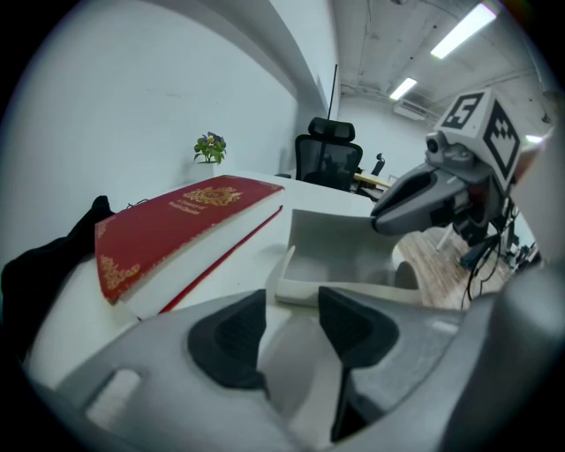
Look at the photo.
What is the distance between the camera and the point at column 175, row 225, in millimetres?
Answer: roughly 110 mm
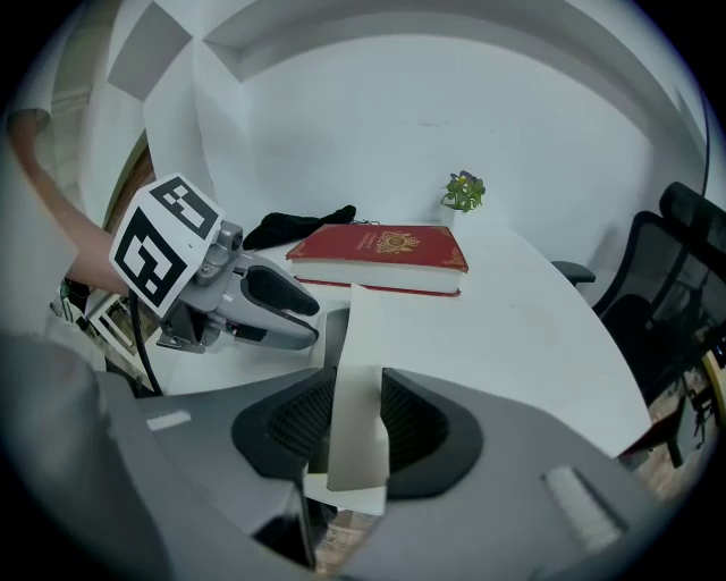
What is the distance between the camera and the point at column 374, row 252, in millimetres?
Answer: roughly 252 mm
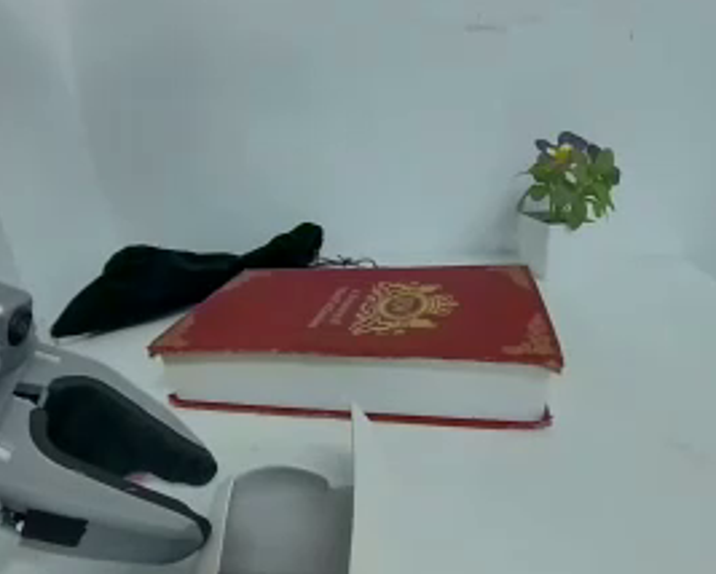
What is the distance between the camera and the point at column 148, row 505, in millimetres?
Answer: roughly 137 mm
